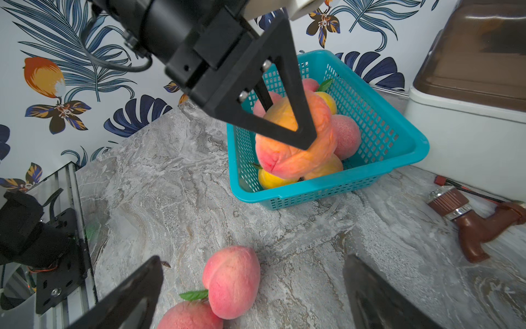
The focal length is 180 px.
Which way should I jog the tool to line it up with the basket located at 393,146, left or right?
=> right
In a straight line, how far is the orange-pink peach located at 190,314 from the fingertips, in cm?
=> roughly 18 cm
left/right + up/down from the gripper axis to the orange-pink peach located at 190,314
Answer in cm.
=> left by 7 cm / down by 15 cm
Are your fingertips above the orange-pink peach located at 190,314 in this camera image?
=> yes
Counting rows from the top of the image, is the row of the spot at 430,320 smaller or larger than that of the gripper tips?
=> larger
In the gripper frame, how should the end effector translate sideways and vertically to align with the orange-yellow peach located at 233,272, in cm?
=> left by 3 cm / down by 12 cm
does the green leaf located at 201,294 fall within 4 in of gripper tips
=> no
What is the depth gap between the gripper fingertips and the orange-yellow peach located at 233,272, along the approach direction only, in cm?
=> roughly 8 cm
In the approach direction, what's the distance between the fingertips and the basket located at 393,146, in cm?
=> roughly 19 cm
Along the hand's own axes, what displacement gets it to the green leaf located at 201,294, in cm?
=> left by 7 cm / down by 16 cm / forward by 8 cm
